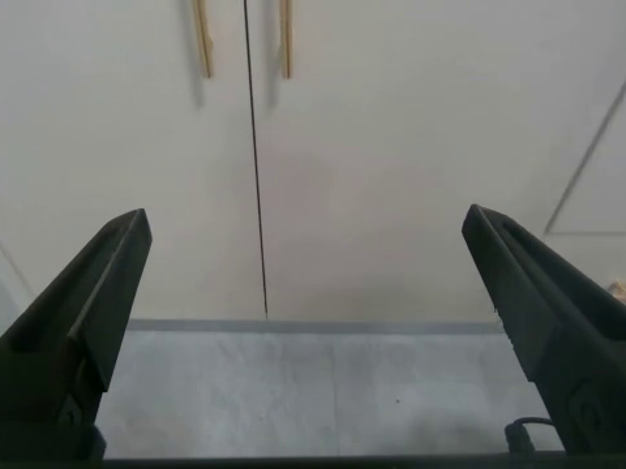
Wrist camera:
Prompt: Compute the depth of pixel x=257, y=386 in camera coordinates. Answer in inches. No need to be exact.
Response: 31 inches

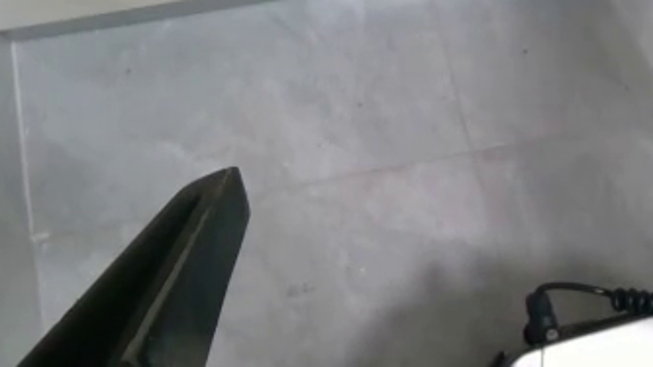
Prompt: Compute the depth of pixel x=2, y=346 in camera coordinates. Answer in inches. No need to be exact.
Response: 30 inches

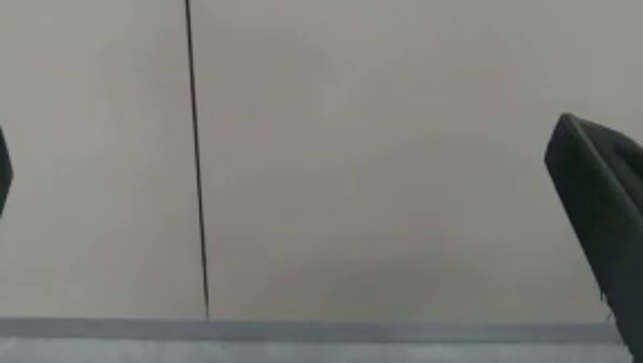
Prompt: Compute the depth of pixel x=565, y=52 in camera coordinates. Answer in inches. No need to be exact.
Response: 21 inches

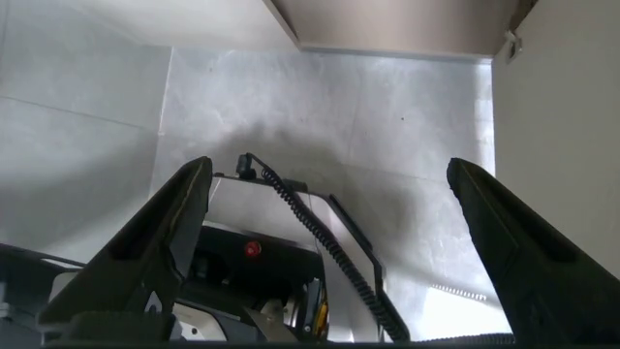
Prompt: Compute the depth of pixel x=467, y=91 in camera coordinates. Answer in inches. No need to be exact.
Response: 28 inches

